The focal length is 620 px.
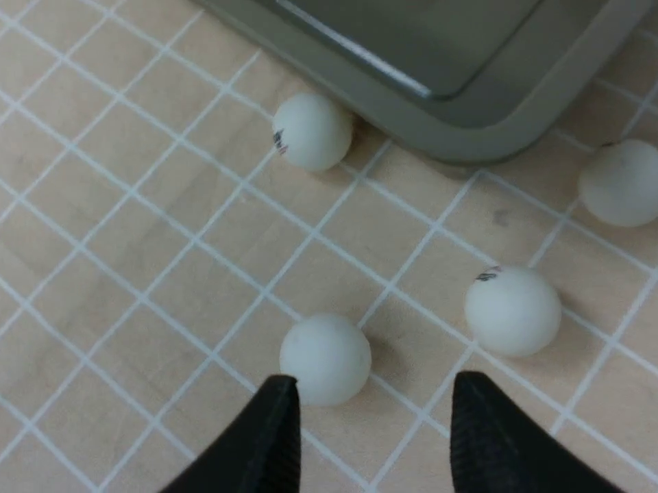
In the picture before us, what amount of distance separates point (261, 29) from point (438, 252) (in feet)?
0.436

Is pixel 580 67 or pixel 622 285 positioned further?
pixel 622 285

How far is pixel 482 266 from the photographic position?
0.302 meters

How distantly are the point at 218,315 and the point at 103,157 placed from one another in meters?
0.117

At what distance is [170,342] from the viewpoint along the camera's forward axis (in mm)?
309

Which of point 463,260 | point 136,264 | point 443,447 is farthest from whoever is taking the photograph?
point 136,264

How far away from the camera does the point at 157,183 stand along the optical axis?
342mm

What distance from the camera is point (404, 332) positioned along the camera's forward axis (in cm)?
29.5

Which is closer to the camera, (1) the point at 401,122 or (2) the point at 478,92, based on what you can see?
(1) the point at 401,122

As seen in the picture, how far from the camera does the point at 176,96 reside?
36.0 centimetres

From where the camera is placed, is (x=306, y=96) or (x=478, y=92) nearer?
(x=306, y=96)

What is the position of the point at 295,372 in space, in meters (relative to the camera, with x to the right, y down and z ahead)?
(-0.014, 0.053, 0.261)

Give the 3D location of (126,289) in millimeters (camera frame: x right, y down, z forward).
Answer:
(-103, 22, 322)

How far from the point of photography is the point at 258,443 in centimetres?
9.0

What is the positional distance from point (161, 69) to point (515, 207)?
0.216 m

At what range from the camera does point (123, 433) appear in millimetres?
296

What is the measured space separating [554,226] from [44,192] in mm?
271

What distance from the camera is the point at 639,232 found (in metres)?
0.298

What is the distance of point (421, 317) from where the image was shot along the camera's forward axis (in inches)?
11.68

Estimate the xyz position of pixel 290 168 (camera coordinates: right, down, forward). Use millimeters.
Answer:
(-20, -42, 335)

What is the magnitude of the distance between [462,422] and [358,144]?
24.6 cm

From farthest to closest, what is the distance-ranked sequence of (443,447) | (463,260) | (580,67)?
(463,260), (443,447), (580,67)

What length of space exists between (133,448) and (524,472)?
25.3cm
